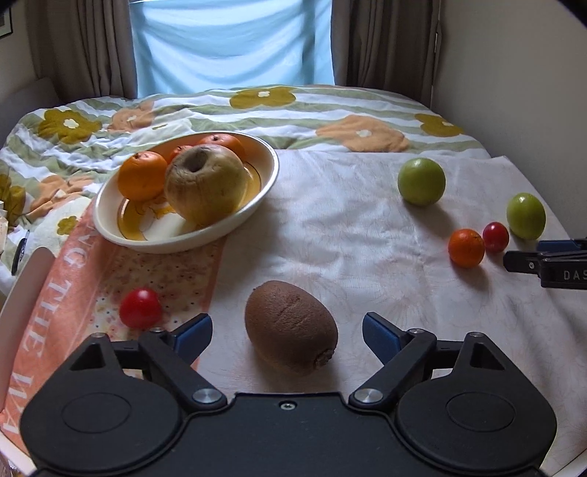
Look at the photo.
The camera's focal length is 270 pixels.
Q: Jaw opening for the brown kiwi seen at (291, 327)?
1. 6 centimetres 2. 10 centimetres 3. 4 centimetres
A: 1
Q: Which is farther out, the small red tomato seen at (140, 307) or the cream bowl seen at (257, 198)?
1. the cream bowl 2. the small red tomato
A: 1
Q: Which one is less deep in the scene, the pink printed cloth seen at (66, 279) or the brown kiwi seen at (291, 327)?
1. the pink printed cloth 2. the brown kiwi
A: 2
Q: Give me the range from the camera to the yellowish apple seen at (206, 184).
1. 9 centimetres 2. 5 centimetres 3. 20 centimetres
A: 3
